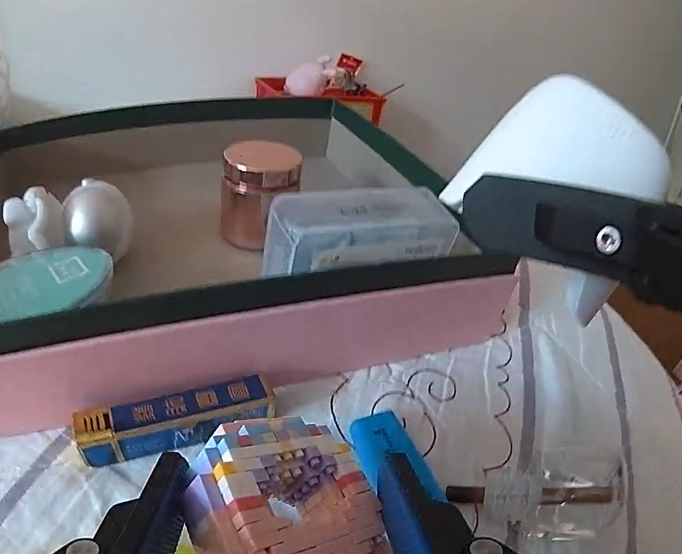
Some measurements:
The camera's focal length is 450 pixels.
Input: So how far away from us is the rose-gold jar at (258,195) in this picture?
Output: roughly 24.3 cm
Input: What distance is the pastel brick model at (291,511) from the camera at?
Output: roughly 9.2 cm
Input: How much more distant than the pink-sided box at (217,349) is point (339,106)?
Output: roughly 20.2 cm
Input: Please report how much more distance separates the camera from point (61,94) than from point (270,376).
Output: roughly 82.9 cm
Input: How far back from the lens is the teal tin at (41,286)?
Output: roughly 16.6 cm
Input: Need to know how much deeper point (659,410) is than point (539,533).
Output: roughly 7.3 cm
